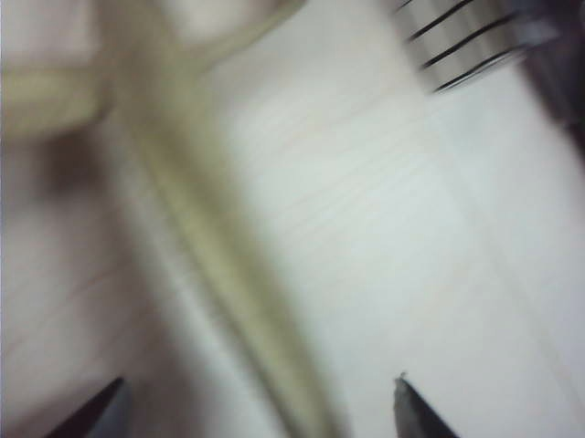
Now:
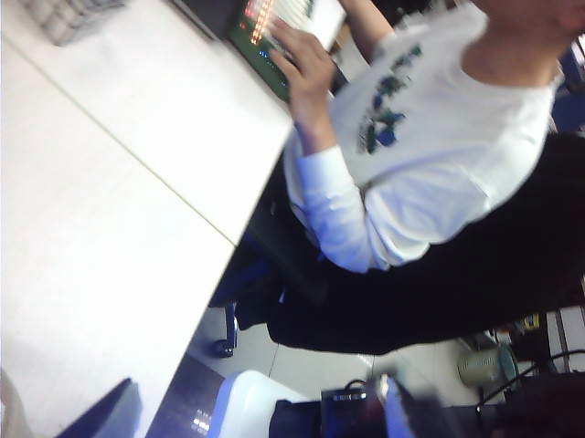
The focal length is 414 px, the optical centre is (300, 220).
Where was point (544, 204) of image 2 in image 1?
out of view
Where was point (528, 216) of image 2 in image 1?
out of view
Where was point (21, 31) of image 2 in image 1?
[409, 63]
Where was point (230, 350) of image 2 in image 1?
out of view
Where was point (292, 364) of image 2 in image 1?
out of view
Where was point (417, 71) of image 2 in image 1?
out of view
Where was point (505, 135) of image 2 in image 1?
out of view
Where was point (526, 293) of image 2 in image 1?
out of view
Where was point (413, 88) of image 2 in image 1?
out of view
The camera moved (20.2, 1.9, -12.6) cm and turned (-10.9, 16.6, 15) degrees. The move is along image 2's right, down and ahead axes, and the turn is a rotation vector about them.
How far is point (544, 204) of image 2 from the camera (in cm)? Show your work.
In image 1: out of view, so can't triangulate
Estimated depth ~ 74.9 cm
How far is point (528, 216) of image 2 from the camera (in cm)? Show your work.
In image 1: out of view, so can't triangulate
Estimated depth ~ 75.0 cm
